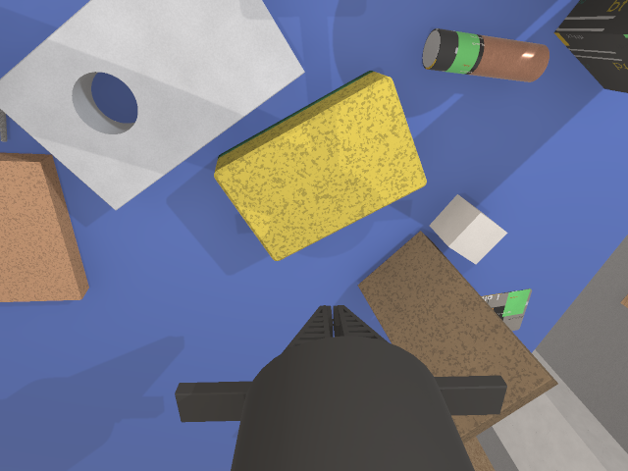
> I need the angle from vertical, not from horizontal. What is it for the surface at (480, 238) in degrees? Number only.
90
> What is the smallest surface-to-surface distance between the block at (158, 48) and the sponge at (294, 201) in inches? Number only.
0.5
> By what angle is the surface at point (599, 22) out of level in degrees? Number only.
90
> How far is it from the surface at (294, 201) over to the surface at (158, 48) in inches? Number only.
4.1
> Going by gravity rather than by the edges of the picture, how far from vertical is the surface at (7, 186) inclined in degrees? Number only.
90
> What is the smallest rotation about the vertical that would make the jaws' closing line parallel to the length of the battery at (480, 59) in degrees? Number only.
8
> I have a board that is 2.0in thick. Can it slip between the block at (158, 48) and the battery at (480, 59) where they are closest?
yes
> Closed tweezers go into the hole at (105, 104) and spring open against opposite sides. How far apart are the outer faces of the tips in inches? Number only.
1.2
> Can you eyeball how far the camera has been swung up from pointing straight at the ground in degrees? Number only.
32
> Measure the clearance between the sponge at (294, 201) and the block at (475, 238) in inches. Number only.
1.9
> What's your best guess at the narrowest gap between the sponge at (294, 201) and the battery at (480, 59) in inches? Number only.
1.0
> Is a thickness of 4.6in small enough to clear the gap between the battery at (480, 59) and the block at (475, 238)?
no
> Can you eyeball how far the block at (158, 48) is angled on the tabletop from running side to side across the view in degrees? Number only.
33
